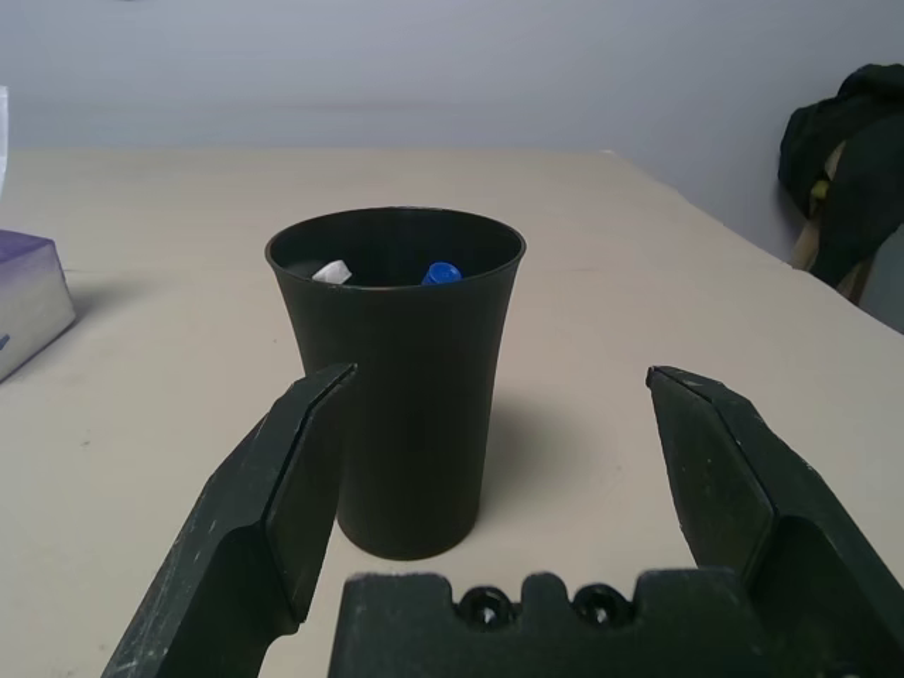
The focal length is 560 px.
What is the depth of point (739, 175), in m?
1.47
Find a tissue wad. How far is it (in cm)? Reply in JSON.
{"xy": [36, 302], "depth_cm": 34.4}
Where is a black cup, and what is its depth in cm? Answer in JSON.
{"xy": [421, 342], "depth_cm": 16.0}
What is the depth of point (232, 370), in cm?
32.8
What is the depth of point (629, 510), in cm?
23.2
